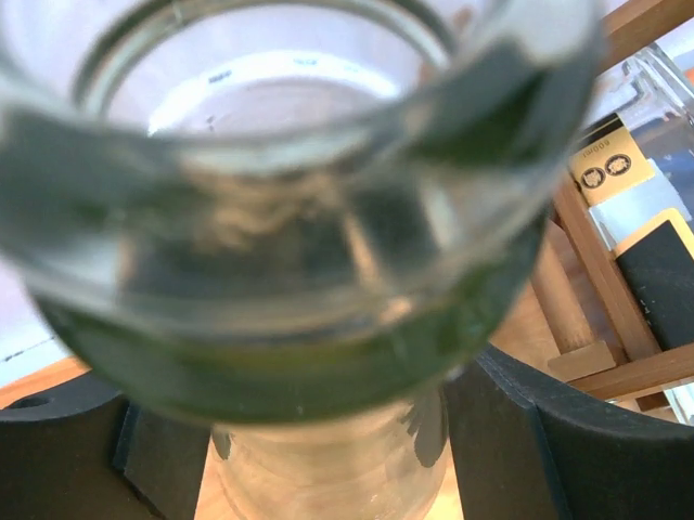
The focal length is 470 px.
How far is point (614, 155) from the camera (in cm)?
19.6
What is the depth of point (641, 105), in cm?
19.6
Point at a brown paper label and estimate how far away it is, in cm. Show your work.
Location: (609, 167)
Edges: (586, 129), (622, 190)
Size in the image = sqrt((622 - 586)^2 + (190 - 129)^2) = 71 px
True size: about 3.1 cm
Distance from the camera = focal length * true size / size in the image = 470 * 3.1 / 71 = 20.5 cm
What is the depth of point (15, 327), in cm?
29.9
